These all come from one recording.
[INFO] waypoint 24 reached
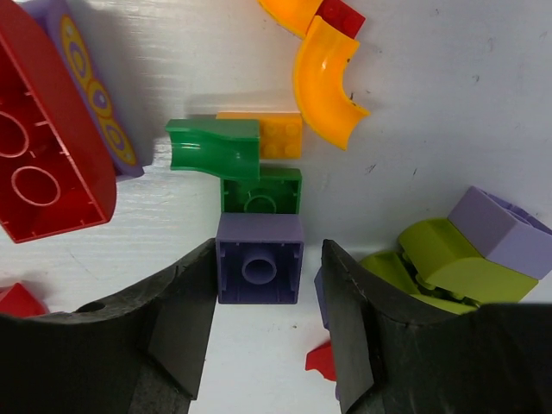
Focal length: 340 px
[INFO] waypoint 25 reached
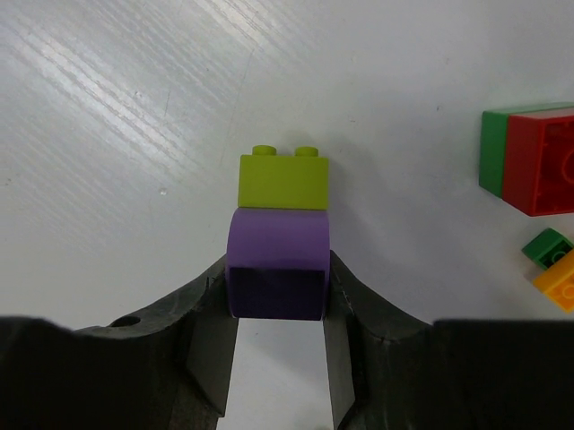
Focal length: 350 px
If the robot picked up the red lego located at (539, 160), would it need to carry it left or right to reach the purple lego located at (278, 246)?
Left
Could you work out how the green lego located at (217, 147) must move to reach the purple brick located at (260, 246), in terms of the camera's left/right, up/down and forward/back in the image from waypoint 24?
13 millimeters right / 35 millimeters down / 15 millimeters forward
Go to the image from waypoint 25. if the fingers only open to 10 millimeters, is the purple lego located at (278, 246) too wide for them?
Yes
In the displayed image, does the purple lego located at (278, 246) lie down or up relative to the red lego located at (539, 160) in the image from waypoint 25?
Down
